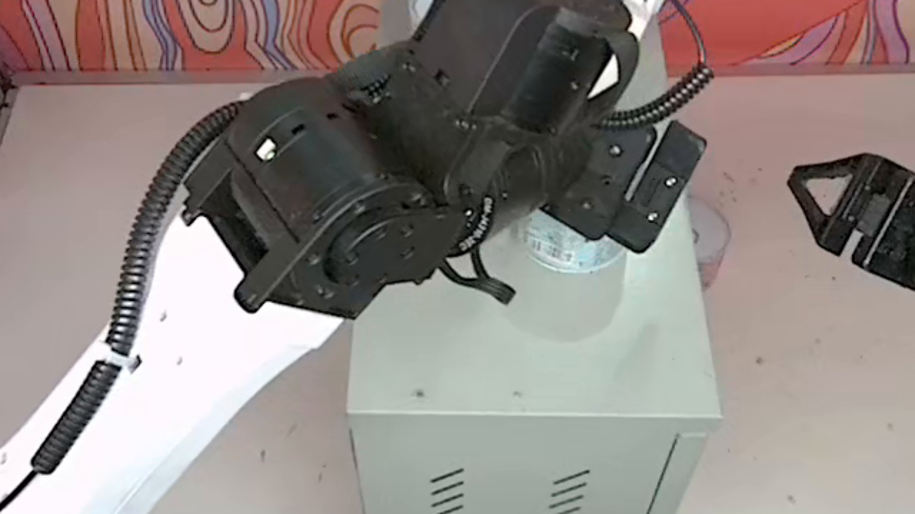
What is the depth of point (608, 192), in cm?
51.4
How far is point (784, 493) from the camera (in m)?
0.91
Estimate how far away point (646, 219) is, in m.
0.53
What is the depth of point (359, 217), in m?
0.37
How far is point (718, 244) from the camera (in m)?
1.02
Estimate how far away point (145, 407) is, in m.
0.39
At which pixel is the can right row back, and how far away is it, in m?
(711, 229), 1.025 m
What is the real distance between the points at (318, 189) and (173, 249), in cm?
7.2
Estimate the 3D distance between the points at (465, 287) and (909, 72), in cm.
101.6
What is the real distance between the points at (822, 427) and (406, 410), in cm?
53.1
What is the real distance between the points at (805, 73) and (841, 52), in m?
0.05
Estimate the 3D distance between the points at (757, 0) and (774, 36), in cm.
6.7
